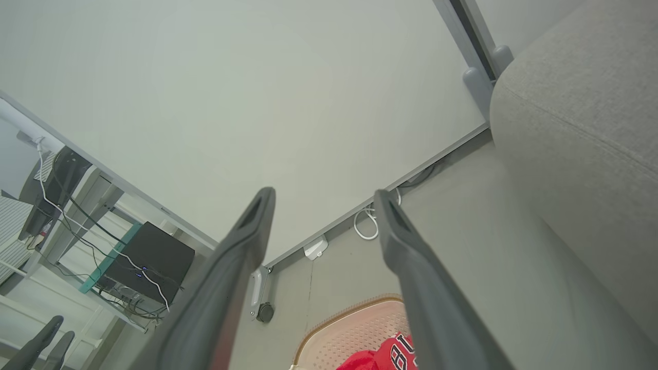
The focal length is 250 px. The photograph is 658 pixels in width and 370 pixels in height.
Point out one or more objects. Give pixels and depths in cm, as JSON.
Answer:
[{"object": "basket", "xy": [344, 329], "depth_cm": 52.4}, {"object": "seat", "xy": [581, 113], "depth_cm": 22.5}, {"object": "clothing", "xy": [383, 357], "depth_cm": 43.3}]

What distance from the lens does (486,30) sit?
1.852 feet

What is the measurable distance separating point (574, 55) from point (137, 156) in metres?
0.969

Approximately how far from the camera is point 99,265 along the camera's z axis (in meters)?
1.516

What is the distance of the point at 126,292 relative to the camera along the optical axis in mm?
1603

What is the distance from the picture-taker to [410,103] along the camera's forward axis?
65.8 cm

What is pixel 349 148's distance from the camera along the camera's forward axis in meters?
0.727

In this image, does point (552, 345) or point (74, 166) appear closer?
point (552, 345)

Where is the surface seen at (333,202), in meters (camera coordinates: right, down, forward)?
(0.024, 0.065, 0.838)

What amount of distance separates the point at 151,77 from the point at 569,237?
0.875 meters

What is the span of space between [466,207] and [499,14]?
46.0 cm

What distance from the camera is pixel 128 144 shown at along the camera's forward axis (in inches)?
28.22

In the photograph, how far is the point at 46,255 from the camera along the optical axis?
1247 mm

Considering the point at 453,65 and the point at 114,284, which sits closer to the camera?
the point at 453,65

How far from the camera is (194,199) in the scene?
828 mm

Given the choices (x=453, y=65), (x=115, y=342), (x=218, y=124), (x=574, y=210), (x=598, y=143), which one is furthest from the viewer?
(x=115, y=342)

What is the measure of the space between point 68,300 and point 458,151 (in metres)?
3.319

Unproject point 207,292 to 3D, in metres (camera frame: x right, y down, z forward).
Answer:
(-0.030, 0.028, 0.063)
